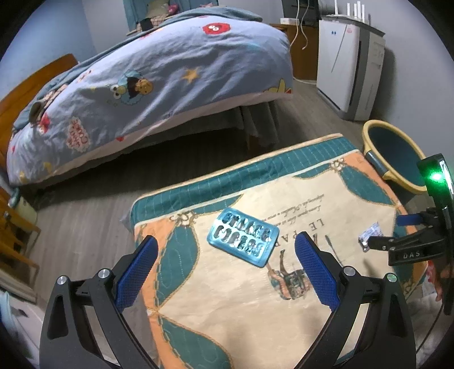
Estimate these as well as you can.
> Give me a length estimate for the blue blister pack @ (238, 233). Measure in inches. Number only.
3.9
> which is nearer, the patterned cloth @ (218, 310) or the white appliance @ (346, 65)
patterned cloth
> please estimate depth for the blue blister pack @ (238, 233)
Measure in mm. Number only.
255
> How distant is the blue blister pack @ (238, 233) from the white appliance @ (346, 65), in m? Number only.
0.959
